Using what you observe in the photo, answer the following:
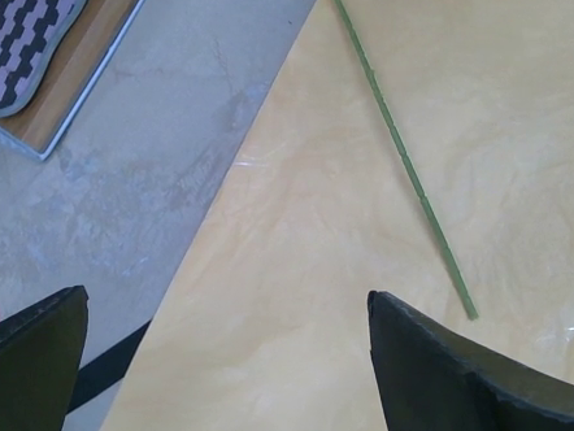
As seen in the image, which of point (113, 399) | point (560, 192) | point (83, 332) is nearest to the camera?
point (83, 332)

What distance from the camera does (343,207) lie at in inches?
14.53

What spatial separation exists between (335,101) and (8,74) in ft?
0.851

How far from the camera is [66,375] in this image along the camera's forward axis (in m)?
0.127

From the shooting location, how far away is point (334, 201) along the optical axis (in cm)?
37.0

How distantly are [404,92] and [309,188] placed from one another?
0.098 metres

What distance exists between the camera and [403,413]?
115 millimetres

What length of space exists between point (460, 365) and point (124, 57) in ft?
1.291

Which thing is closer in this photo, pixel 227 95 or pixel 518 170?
pixel 518 170

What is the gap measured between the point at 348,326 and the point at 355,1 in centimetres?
24.1

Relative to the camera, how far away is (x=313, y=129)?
1.243 feet

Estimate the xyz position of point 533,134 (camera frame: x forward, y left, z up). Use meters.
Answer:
(0.358, -0.169, 0.056)

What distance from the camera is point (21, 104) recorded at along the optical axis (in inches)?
15.37

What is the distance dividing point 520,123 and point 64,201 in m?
0.351

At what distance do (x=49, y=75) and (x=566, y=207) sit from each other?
15.77 inches

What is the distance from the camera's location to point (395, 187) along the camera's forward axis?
366mm

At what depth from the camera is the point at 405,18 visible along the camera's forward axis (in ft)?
1.244

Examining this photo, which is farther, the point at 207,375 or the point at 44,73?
the point at 44,73

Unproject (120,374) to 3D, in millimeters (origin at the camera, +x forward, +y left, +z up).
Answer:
(380, 128, -122)

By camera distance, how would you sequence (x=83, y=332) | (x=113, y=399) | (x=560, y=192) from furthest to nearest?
(x=113, y=399)
(x=560, y=192)
(x=83, y=332)

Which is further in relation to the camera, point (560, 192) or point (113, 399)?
point (113, 399)

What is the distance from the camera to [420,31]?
1.235 ft

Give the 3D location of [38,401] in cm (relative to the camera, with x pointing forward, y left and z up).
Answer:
(11.0, 5.6, -4.2)
